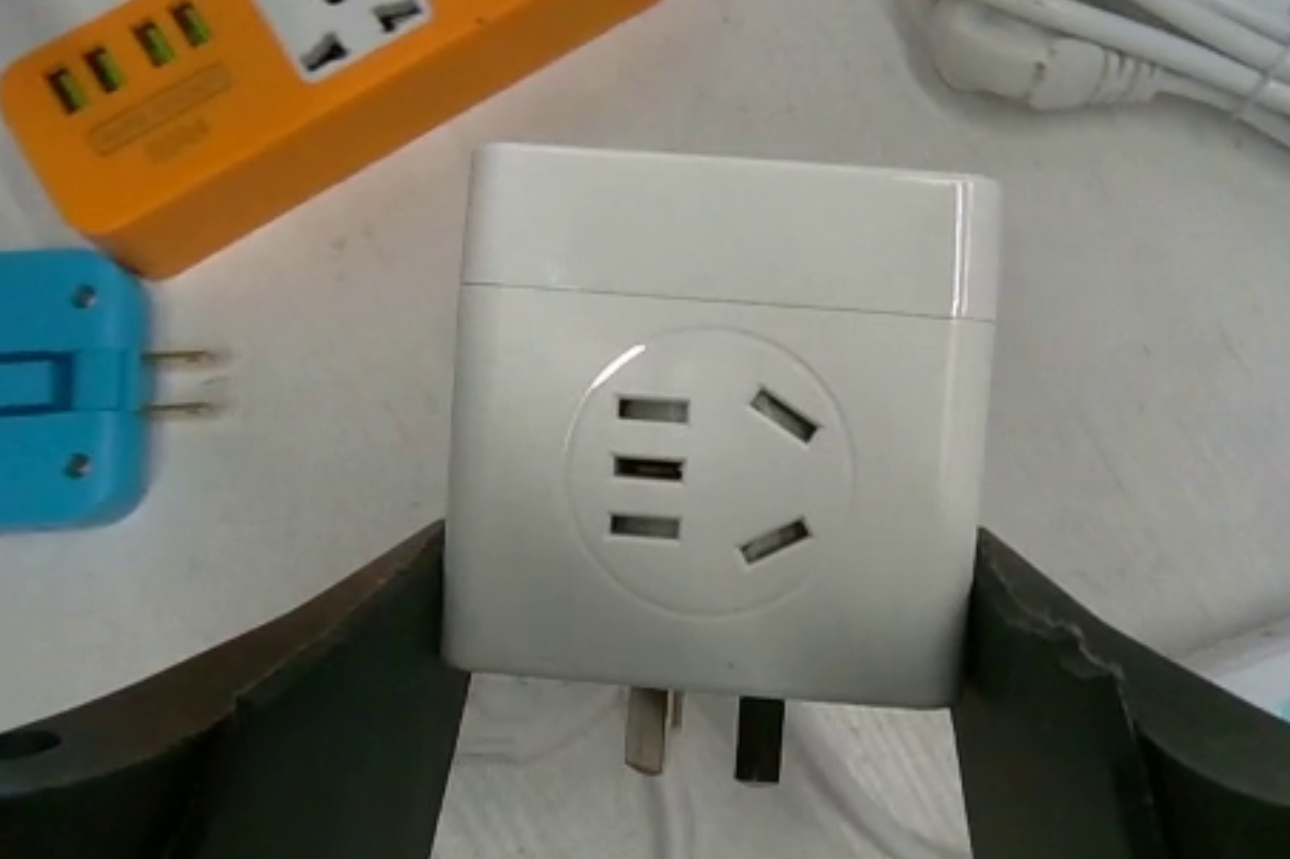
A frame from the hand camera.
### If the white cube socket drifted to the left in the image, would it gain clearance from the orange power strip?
no

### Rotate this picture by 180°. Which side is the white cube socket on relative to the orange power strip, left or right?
left

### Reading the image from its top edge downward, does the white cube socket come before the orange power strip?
no

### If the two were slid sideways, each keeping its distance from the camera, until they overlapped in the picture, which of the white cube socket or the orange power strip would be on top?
the white cube socket

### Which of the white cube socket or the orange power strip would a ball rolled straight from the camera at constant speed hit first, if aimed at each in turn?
the white cube socket

